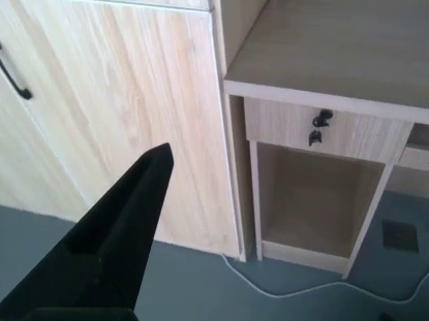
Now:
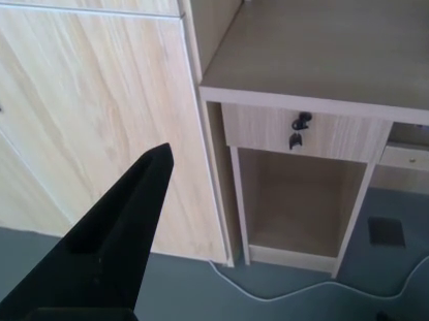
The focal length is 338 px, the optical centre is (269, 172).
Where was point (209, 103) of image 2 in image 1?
[232, 97]
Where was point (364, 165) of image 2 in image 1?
[382, 166]
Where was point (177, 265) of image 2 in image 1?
[190, 257]
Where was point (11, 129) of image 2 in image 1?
[41, 115]
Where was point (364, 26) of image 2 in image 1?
[388, 27]
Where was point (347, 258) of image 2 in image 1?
[360, 260]
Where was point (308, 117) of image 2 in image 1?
[329, 114]
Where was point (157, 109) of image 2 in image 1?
[181, 101]
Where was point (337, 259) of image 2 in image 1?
[349, 260]
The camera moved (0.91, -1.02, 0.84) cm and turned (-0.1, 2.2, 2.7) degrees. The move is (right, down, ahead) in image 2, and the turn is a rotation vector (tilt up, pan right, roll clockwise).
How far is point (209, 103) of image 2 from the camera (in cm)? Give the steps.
Match in image 1: (232, 97)
Lens distortion: small
With the camera's turn undone = (232, 97) rotated by (0.1, -2.2, -2.7) degrees = (215, 98)
Parallax in x = 215 - 209 = 6 px, too small to triangulate
Depth ~ 58.9 cm
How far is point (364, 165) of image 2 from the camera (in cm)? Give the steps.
Match in image 1: (382, 166)
Lens distortion: small
With the camera's turn undone = (382, 166) rotated by (0.1, -2.2, -2.7) degrees = (367, 161)
Parallax in y = 161 - 165 = -4 px, too small to triangulate
Depth ~ 69.5 cm
